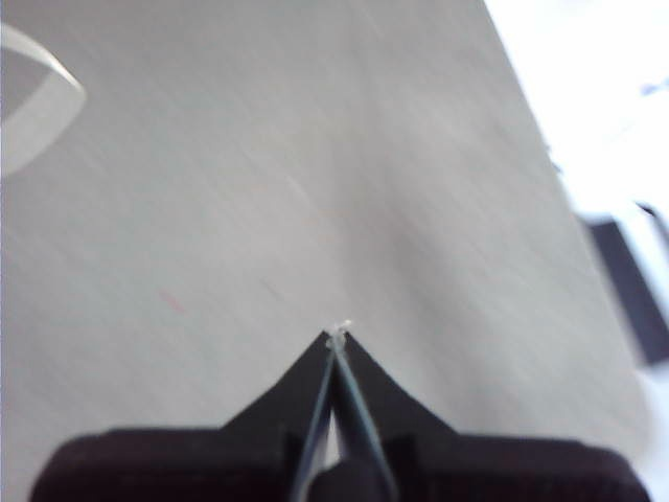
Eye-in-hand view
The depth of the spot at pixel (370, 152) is 22.0 in.
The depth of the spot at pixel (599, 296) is 21.4 in.
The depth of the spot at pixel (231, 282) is 18.0 in.
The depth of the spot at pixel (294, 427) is 3.1 in.
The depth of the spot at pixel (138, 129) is 19.9 in.
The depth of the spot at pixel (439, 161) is 22.6 in.
